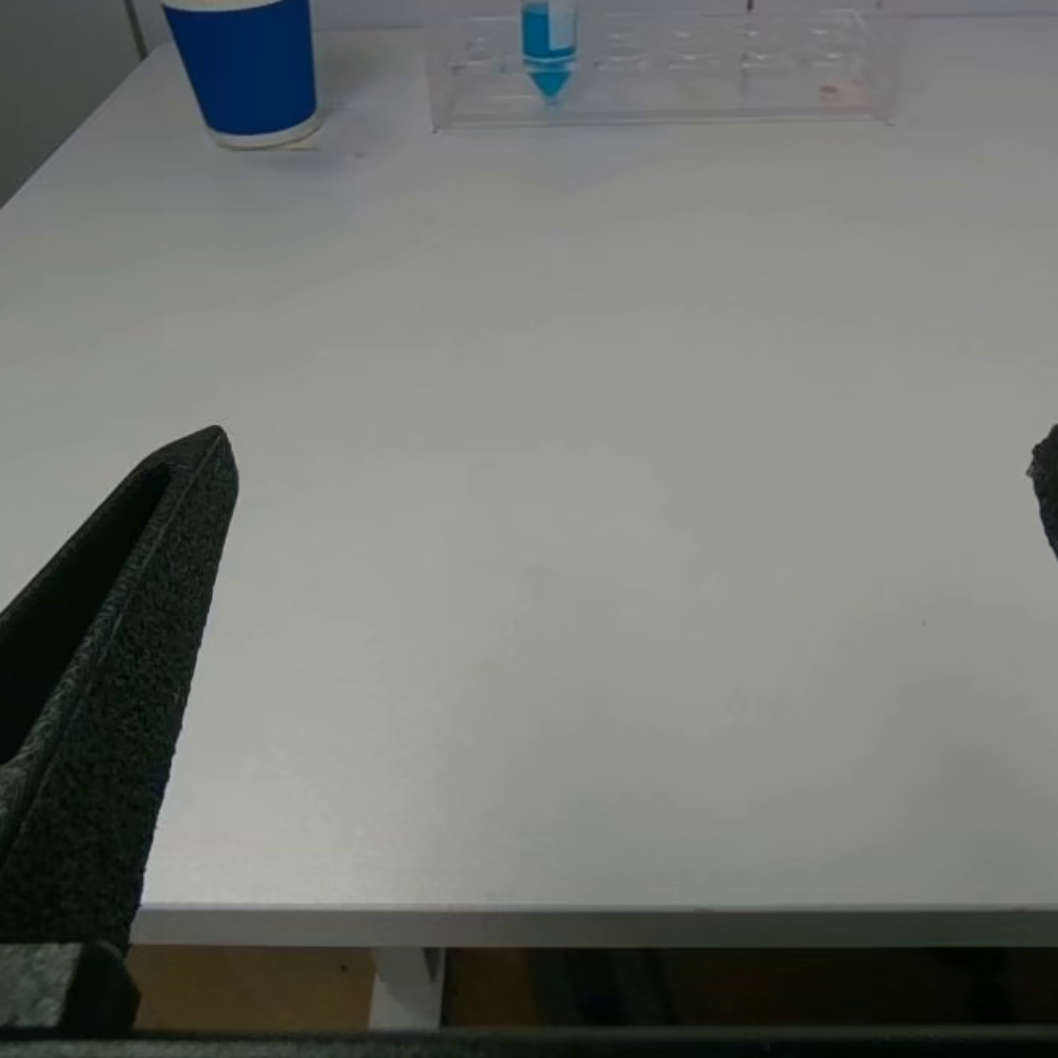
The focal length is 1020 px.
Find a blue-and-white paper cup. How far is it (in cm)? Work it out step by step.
Location: (243, 30)
Endpoints: (172, 40), (311, 31)
Apparent size = √((311 − 172)² + (40 − 31)²) = 139 px
Physical size ≈ 6.6 cm
Depth = focal length × physical size ÷ apparent size = 1020 × 6.6 ÷ 139 = 48.4 cm
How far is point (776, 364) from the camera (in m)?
0.36
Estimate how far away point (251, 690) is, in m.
0.26
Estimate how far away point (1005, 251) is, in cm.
41.3
